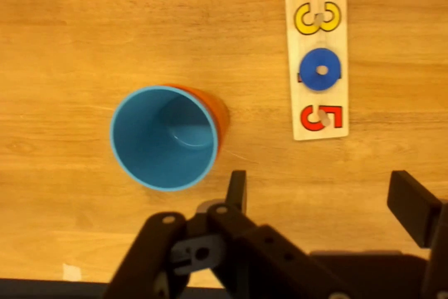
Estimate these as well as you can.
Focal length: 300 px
Prompt: To pick up the blue disc at <320, 57>, how wide is it across?
A. 0.02 m
B. 0.04 m
C. 0.05 m
D. 0.08 m
Response: B. 0.04 m

